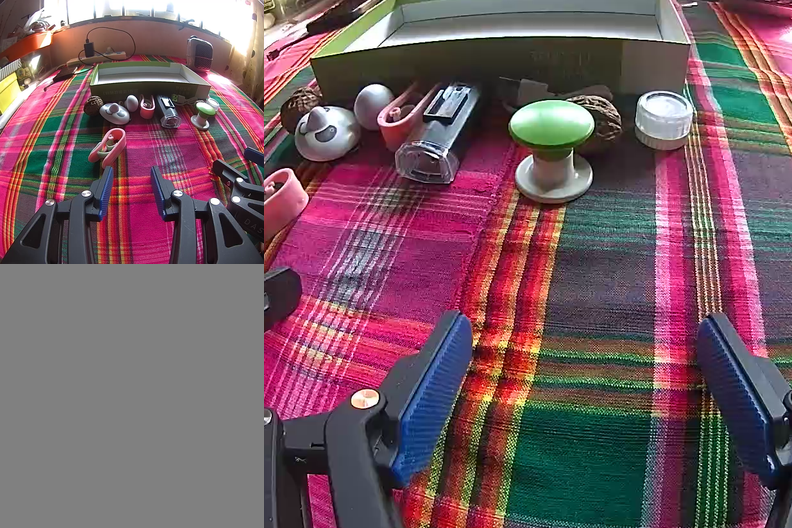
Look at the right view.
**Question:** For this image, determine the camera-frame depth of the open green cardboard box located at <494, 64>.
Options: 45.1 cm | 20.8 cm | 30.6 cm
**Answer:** 20.8 cm

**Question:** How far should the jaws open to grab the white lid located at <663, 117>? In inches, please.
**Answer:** 1.1 in

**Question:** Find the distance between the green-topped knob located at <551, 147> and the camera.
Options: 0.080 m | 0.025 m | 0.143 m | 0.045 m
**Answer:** 0.143 m

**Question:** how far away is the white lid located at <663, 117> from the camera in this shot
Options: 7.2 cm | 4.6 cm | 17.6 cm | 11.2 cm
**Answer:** 17.6 cm

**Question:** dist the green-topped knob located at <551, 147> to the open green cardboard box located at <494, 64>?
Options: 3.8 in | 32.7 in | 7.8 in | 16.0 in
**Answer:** 3.8 in

